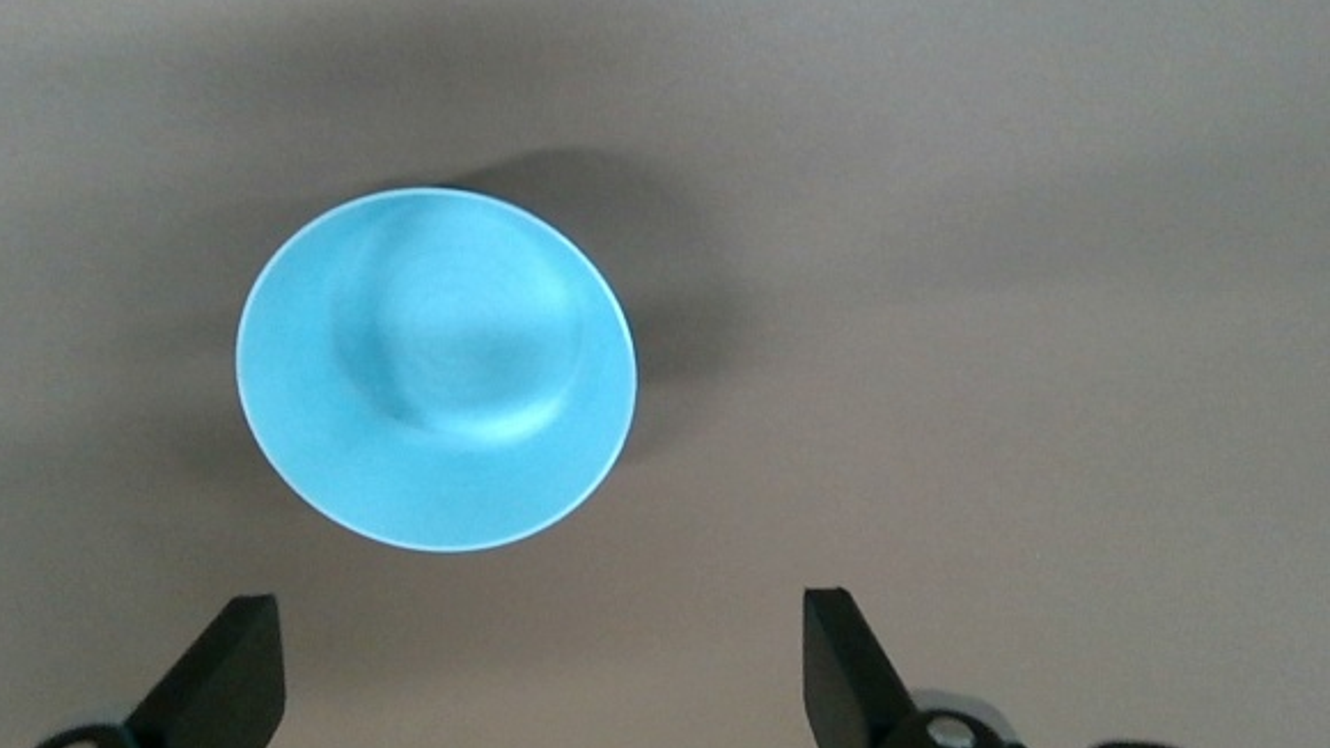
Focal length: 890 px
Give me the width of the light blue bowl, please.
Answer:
0.123 m.
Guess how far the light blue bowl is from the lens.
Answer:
0.316 m.
